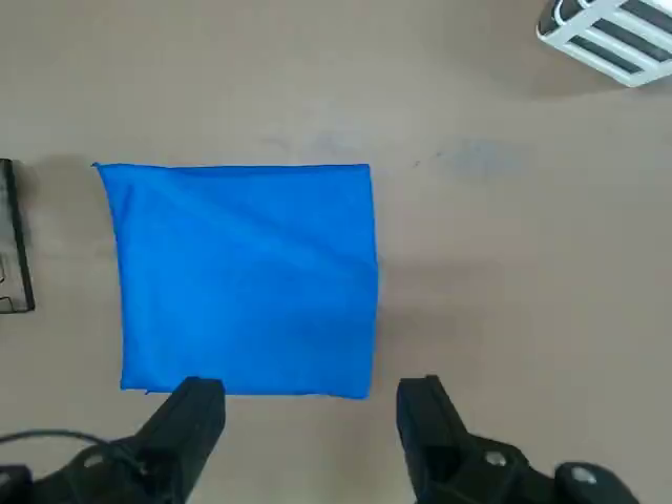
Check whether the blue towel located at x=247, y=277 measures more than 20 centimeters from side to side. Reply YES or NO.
YES.

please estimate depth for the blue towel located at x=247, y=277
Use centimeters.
60.0 centimeters.

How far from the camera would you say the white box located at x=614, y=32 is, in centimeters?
47.2 centimeters.

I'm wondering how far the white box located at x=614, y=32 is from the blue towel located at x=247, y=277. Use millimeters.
560 millimeters.

